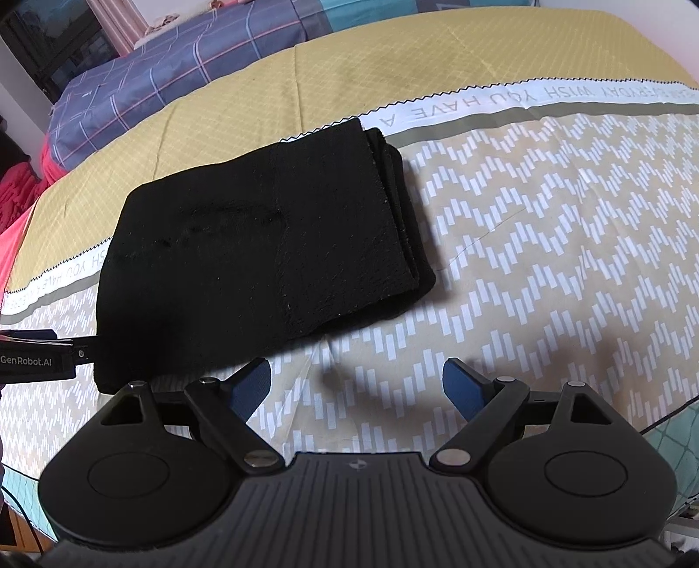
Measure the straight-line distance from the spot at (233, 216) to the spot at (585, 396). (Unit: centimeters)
approximately 22.4 cm
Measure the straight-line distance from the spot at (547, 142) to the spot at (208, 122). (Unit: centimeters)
approximately 40.4 cm
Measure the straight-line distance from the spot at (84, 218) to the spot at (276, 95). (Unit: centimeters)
approximately 35.8 cm
